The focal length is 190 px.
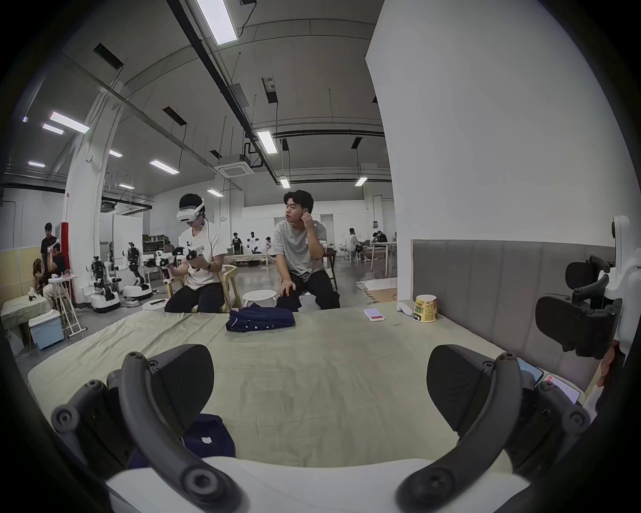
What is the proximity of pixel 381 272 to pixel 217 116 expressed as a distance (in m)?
7.074

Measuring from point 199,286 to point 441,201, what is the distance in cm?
172.9

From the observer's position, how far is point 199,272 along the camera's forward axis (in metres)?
1.267

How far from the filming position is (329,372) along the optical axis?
0.511m

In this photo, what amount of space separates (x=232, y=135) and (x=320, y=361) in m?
7.680

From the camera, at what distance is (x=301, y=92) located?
13.457 ft

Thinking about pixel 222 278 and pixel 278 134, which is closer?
pixel 222 278

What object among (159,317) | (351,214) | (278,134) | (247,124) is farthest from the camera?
(351,214)

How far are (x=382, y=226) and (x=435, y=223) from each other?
7.557m

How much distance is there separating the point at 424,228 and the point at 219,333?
131.9 cm

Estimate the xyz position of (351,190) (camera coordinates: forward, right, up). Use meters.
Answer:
(8.460, 1.433, 3.097)

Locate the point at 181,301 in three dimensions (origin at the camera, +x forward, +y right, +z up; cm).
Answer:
(111.3, -100.6, -32.2)

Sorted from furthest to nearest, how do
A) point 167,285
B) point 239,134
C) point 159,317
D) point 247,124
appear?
point 239,134 → point 247,124 → point 167,285 → point 159,317

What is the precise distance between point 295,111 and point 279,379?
6.671 metres

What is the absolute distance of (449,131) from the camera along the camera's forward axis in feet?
2.257

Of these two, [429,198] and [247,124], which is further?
[247,124]

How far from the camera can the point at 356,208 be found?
8.166 meters

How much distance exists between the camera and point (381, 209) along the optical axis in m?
8.190

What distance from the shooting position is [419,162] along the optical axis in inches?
41.49

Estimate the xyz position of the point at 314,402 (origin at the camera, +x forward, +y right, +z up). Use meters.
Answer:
(0.387, -0.016, -0.367)

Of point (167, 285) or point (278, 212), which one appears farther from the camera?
point (278, 212)

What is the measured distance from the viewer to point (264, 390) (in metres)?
0.430

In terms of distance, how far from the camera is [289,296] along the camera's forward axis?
135.0cm
